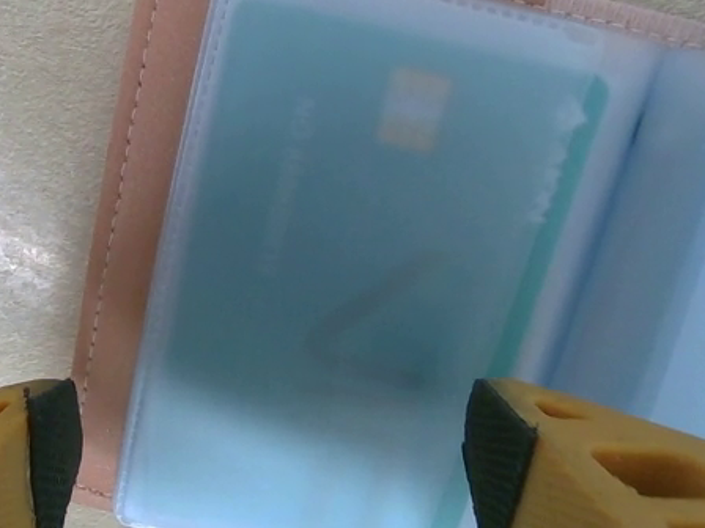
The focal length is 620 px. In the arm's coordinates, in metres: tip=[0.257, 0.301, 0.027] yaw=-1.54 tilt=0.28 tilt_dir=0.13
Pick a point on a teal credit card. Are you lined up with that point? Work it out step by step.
Teal credit card: pixel (381, 236)
Going straight down, the gripper lands at: (272, 386)
Error right in the image ~ 0.017 m
Error up in the image ~ 0.025 m
Image right, in the arm's axes = (cos(yaw), sin(yaw)) = (cos(-1.54), sin(-1.54)) = (0.031, -1.000)
Image up, in the arm's axes = (-sin(yaw), cos(yaw)) = (1.000, 0.031)
Move = error right * image right + error up * image up = 0.017 * (0.031, -1.000) + 0.025 * (1.000, 0.031) = (0.026, -0.016) m
New position = tip + move = (0.257, 0.301) + (0.026, -0.016) = (0.283, 0.285) m
Length of the move = sqrt(0.026**2 + (-0.016)**2) = 0.031 m
Lined up (within 0.02 m)? 0.031 >= 0.02, so no
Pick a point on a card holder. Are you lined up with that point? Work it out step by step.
Card holder: pixel (132, 157)
Going straight down, the gripper lands at: (272, 386)
Error right in the image ~ -0.023 m
Error up in the image ~ 0.037 m
Image right, in the arm's axes = (cos(yaw), sin(yaw)) = (cos(-1.54), sin(-1.54)) = (0.031, -1.000)
Image up, in the arm's axes = (-sin(yaw), cos(yaw)) = (1.000, 0.031)
Move = error right * image right + error up * image up = -0.023 * (0.031, -1.000) + 0.037 * (1.000, 0.031) = (0.036, 0.024) m
New position = tip + move = (0.257, 0.301) + (0.036, 0.024) = (0.293, 0.325) m
Length of the move = sqrt(0.036**2 + 0.024**2) = 0.043 m
Lined up (within 0.02 m)? 0.043 >= 0.02, so no
